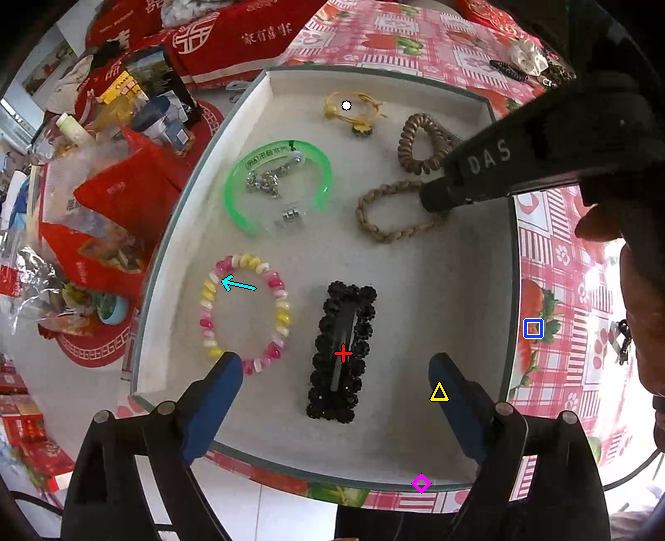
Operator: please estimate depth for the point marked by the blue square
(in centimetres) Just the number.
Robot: 14.2
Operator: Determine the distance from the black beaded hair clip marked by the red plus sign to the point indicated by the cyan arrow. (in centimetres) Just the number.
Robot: 8.7
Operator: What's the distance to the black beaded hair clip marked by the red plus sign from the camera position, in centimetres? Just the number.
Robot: 13.3
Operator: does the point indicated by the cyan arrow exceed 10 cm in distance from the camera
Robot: Yes.
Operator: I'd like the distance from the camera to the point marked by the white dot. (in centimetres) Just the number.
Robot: 18.5
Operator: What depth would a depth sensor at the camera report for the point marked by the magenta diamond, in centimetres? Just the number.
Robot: 9.7
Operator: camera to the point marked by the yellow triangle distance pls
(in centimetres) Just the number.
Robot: 8.9
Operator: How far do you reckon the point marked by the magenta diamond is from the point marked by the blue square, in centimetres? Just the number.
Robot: 12.8
